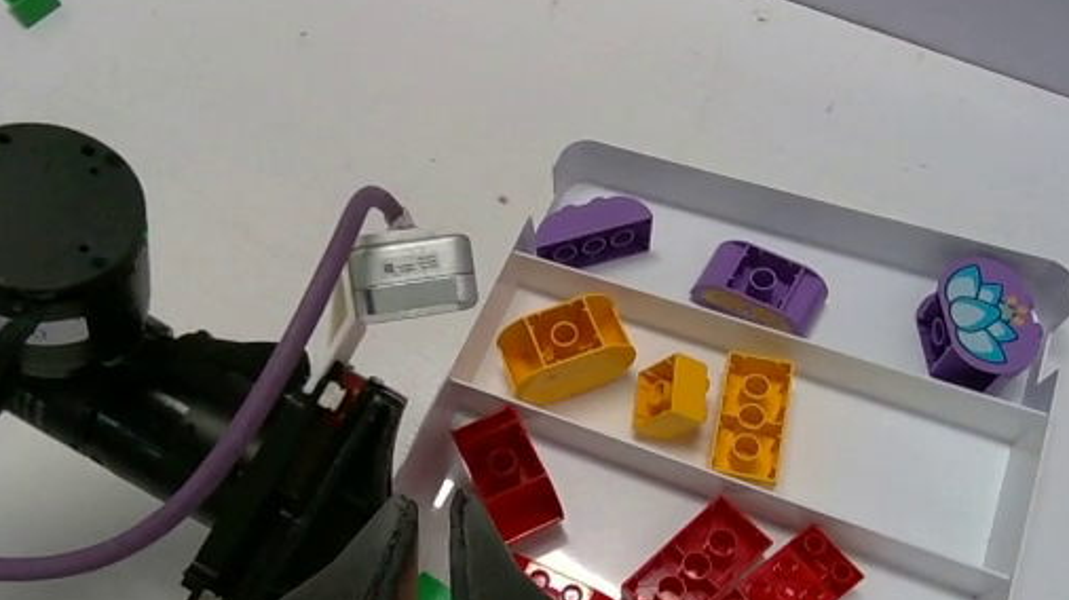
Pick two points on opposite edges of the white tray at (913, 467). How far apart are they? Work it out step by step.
Actual size ≈ 27.2 cm
Opposite edges: (464, 347), (1033, 483)
Apparent size = √((1033 − 464)² + (483 − 347)²) = 585 px
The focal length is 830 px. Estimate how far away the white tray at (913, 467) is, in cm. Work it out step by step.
Depth = focal length × actual size ÷ apparent size = 830 × 27.2 ÷ 585 = 38.6 cm
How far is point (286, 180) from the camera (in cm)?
52.4
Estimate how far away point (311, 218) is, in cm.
50.9
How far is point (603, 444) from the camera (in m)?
0.41
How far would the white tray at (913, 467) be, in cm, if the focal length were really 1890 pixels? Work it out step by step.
Depth = focal length × actual size ÷ apparent size = 1890 × 27.2 ÷ 585 = 87.9 cm
